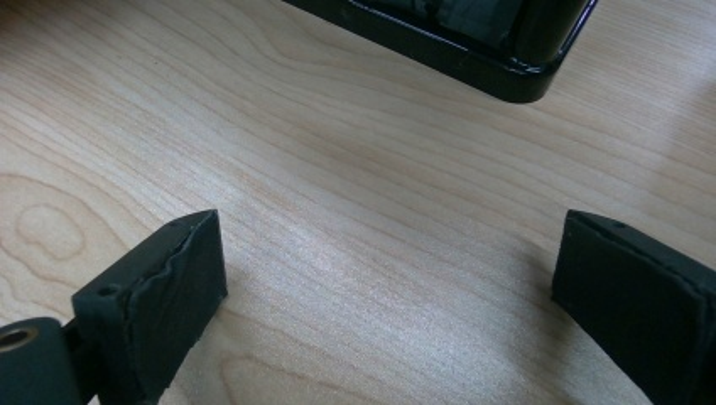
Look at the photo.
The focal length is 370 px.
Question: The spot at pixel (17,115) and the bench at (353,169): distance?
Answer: About 11.8 centimetres

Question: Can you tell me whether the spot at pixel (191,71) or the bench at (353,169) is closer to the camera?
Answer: The bench at (353,169)

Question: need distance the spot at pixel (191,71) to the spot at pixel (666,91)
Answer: About 17.2 centimetres

